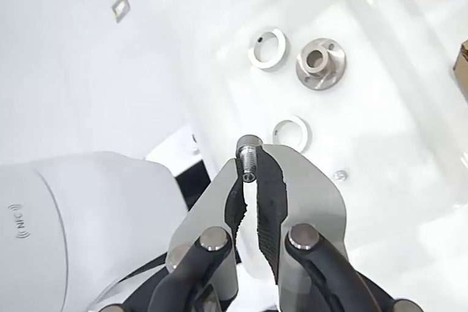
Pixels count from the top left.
The distance from the camera to the flanged metal hub is thirty centimetres.
A grasp on the flanged metal hub requires a jaw opening of about six centimetres.
The distance from the camera to the small steel bolt is thirteen centimetres.
